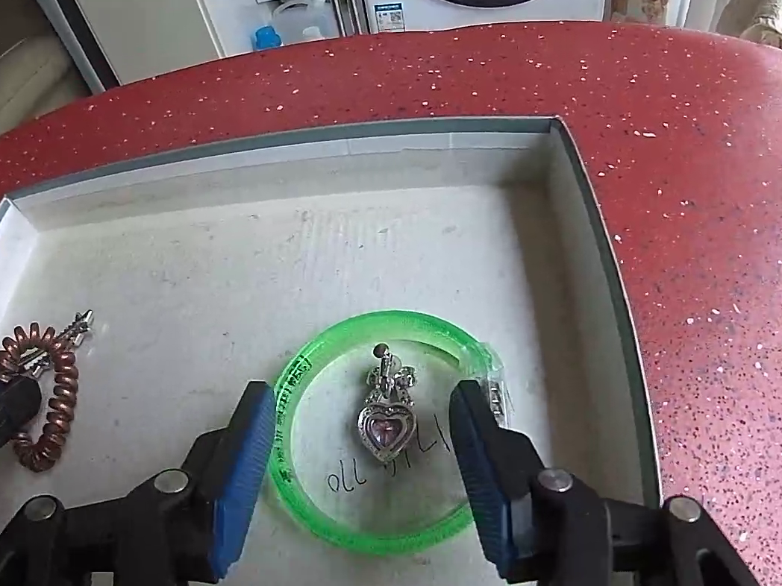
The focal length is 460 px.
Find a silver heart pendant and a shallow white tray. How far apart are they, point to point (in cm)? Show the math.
Silver heart pendant: pixel (386, 427), depth ≈ 13.6 cm
Shallow white tray: pixel (213, 259), depth ≈ 19.2 cm
Gap across the image ≈ 9.0 cm
Depth gap = 19.2 - 13.6 = 5.6 cm
Straight-line distance = √(gap across the image² + depth gap²) = √(9.0² + 5.6²) = 10.6 cm
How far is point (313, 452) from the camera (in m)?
0.139
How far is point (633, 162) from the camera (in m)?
0.188
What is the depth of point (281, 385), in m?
0.143
